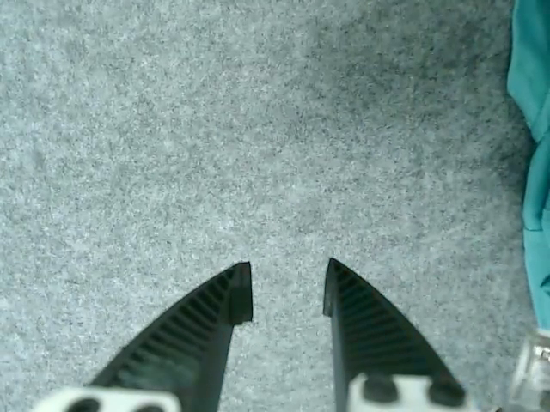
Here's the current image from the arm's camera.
The camera's distance to the spot at pixel 378,384 comes out to 2.9 in.
As the crow flies, the spot at pixel 378,384 to the spot at pixel 187,134 is 6.9 in.
Measured from the camera, the farther of the spot at pixel 337,110 and the spot at pixel 302,300 is the spot at pixel 302,300.
